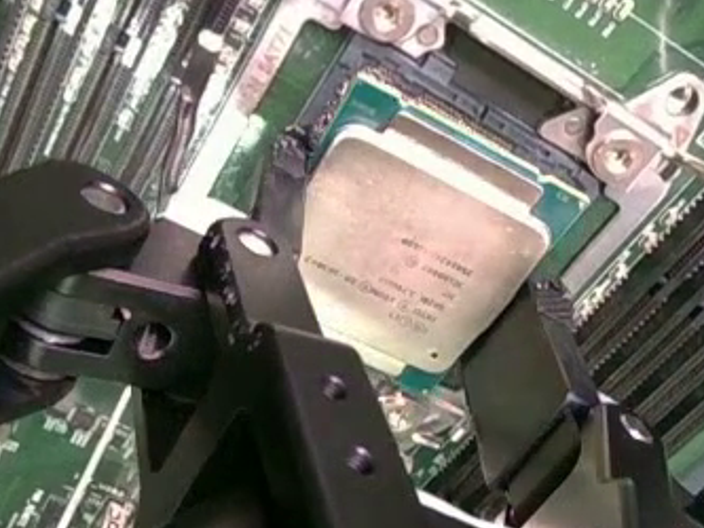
The cpu near (x=419, y=250) from the spot at (x=290, y=7), distance? No need to be exact. Tell me briefly.
~5 centimetres
Figure out whether the spot at (x=96, y=246) or the cpu near (x=419, y=250) is nearer the camera. Answer in a sentence.
The spot at (x=96, y=246) is closer to the camera.
Please tell me the depth of the spot at (x=290, y=7) as seen from the camera. No need to be exact. Answer in a sentence.
The spot at (x=290, y=7) sits about 14 centimetres away.
The spot at (x=652, y=134) — depth? No need to be exact. Tell me briefly.
Estimated at 14 centimetres.
Figure out whether the spot at (x=301, y=332) or the spot at (x=22, y=478) is nearer the camera. Answer in a sentence.
The nearer one is the spot at (x=301, y=332).
